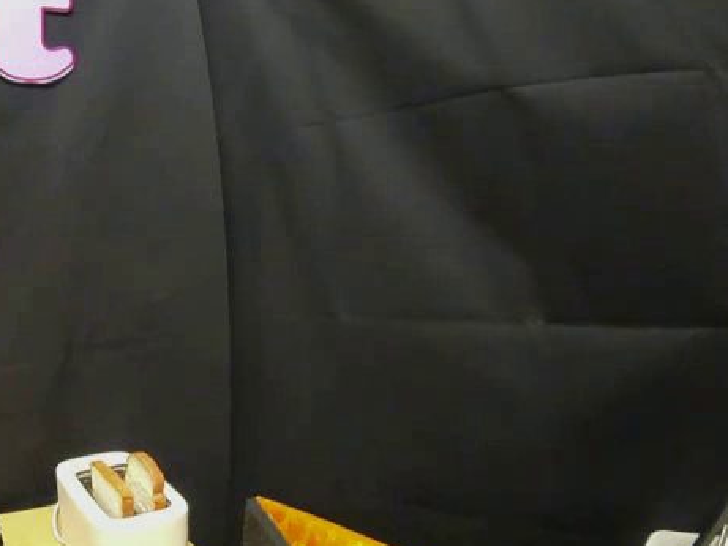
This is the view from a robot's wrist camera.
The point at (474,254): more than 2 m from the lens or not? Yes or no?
No.
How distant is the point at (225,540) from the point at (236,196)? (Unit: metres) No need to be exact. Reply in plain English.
Around 0.85 m, point to point.
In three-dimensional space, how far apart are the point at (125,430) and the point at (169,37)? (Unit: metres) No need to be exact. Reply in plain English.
That's roughly 0.86 m.
